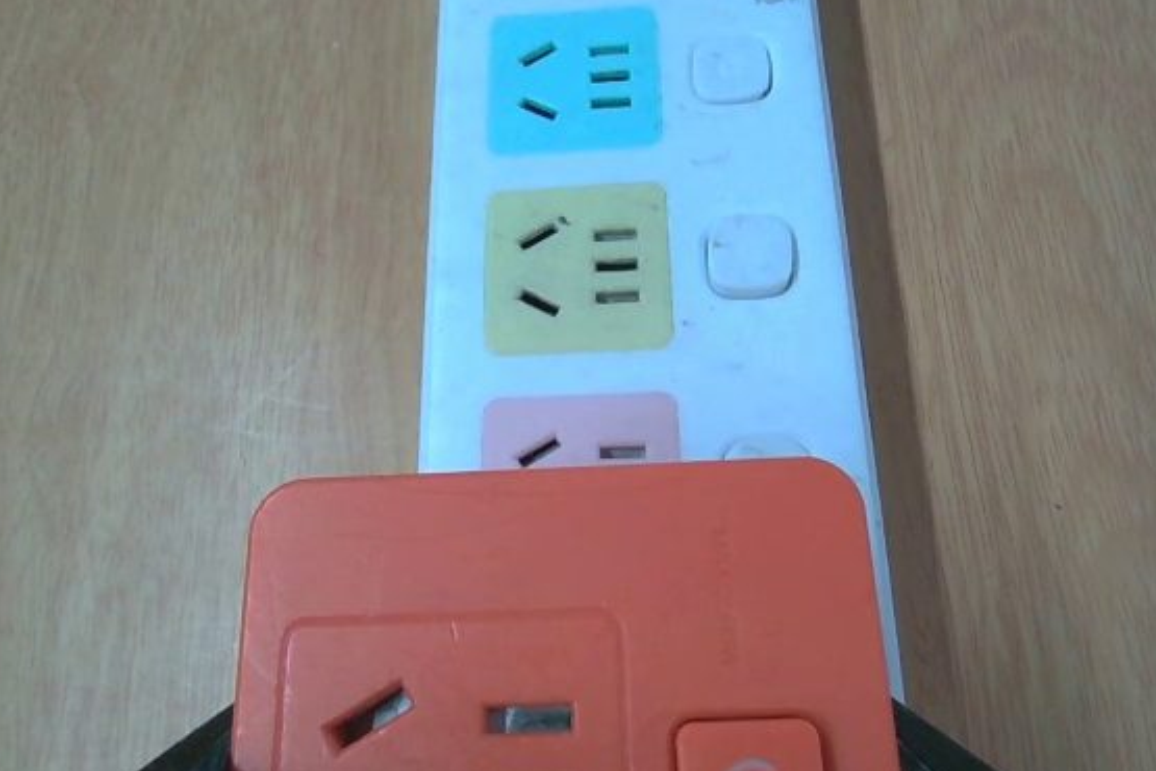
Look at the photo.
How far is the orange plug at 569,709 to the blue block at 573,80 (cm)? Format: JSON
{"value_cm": 13.1}
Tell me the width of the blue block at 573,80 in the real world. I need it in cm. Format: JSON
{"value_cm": 3.3}
